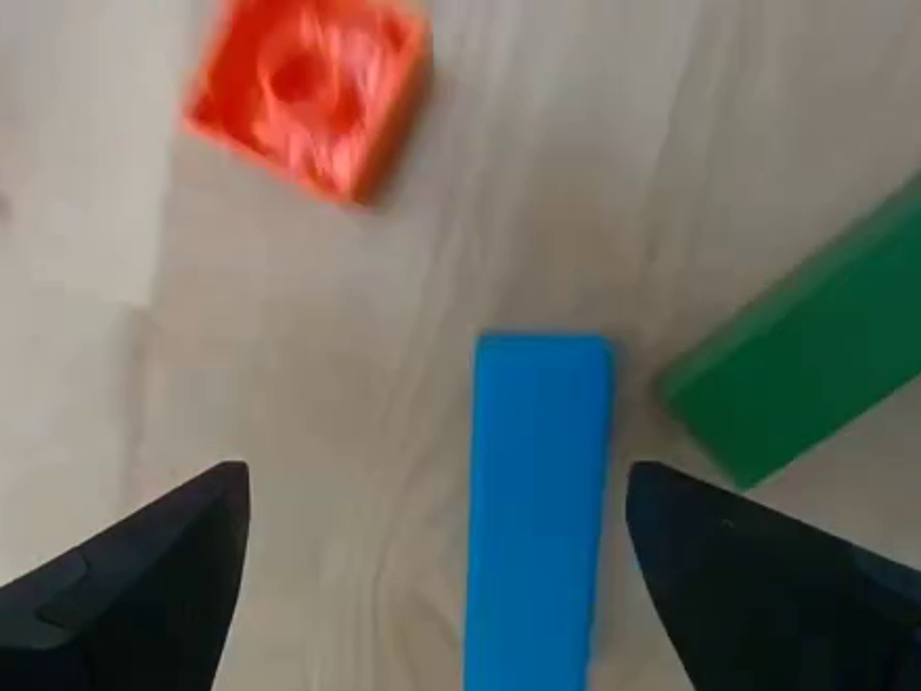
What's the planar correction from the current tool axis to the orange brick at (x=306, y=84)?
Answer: Left 2.1 cm; up 6.4 cm.
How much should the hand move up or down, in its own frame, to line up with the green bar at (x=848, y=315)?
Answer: Up 2.7 cm.
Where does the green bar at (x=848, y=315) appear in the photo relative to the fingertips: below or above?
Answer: Above.
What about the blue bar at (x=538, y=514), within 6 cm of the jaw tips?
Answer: Yes.
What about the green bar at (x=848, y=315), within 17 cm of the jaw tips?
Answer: Yes.
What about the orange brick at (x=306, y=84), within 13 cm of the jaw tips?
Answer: Yes.
